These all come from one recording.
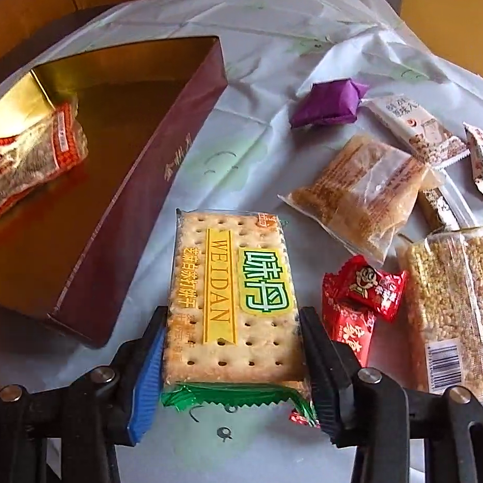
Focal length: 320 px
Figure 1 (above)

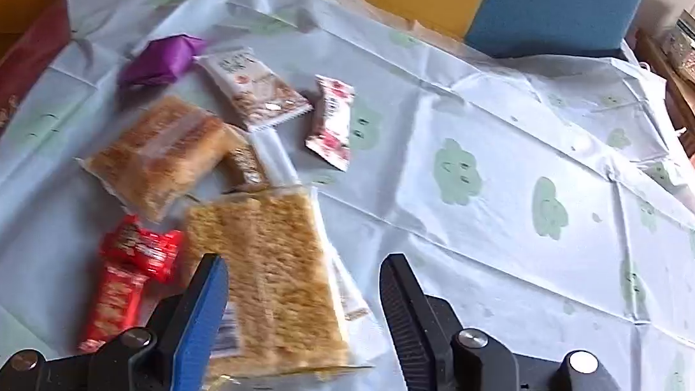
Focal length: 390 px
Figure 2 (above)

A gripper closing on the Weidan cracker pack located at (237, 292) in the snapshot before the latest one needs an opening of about 4 cm.
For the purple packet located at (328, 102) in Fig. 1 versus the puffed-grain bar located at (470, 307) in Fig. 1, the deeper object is the purple packet.
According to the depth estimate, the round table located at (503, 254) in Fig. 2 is 26 cm from the camera.
